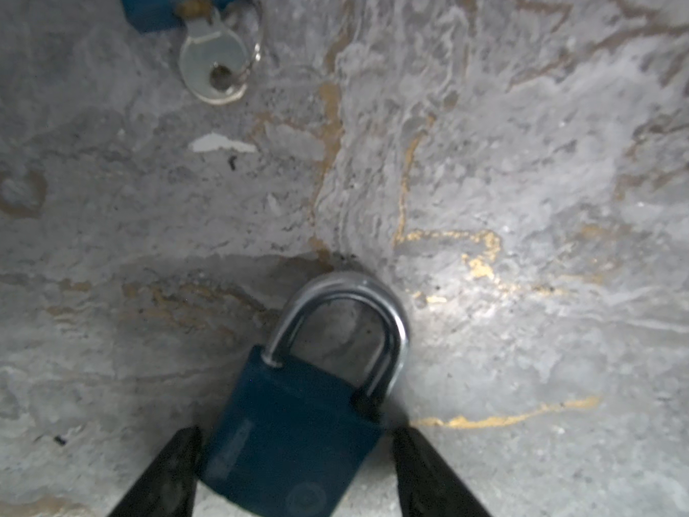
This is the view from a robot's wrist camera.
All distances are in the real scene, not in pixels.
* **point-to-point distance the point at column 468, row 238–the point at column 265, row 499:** 7.6 cm
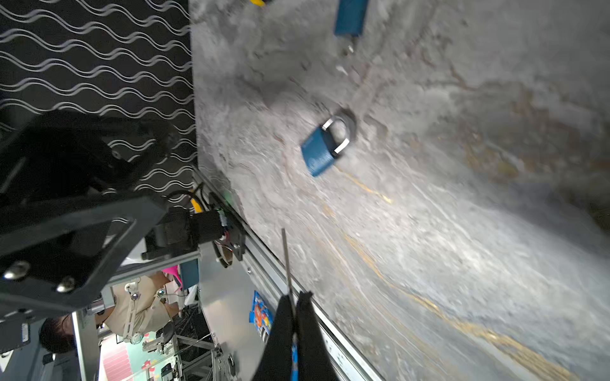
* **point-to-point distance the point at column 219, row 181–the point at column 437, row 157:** 45.0 cm
